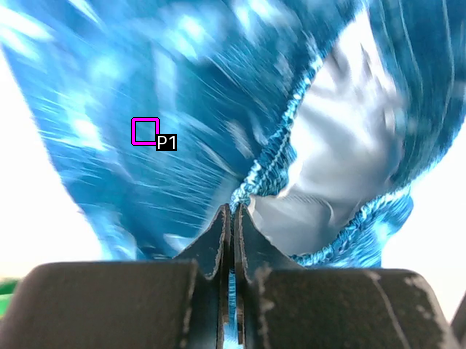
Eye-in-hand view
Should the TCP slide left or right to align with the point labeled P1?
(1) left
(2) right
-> (1)
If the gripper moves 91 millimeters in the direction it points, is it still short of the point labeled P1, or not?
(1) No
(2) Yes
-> (1)
